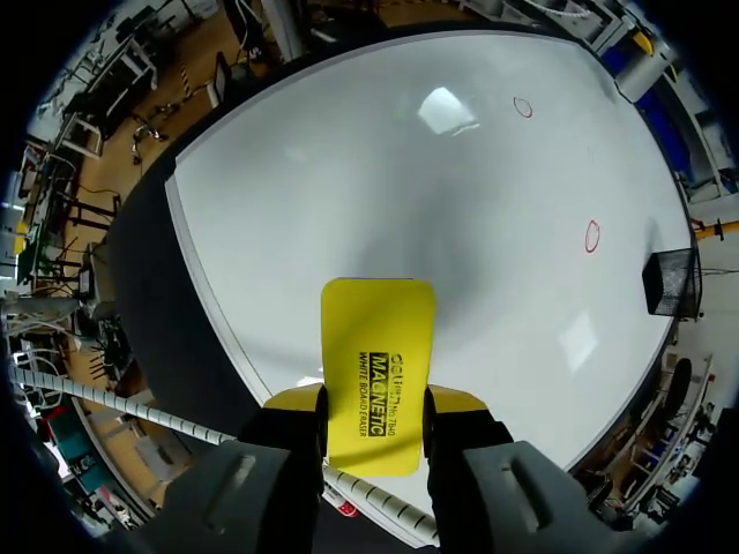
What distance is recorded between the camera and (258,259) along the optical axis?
0.581ft

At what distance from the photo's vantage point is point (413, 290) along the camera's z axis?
3.79 inches

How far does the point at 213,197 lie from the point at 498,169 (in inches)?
10.19

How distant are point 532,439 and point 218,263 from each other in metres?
0.35

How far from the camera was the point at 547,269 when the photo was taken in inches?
6.96

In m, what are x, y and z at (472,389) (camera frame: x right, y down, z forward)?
(0.080, 0.088, 0.175)

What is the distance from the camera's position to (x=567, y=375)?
175 millimetres

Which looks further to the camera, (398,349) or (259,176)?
(259,176)

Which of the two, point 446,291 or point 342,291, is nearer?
point 342,291

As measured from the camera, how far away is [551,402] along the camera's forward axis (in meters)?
0.17

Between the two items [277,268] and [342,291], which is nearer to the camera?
[342,291]

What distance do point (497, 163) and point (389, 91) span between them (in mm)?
121

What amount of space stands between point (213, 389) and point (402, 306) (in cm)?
20.3

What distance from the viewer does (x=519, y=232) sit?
0.18m

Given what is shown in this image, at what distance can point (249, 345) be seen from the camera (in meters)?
0.18

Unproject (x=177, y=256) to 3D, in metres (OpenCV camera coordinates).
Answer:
(-0.192, -0.025, 0.178)

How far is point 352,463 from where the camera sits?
0.306 feet

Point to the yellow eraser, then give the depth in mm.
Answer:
(377, 368), 94 mm
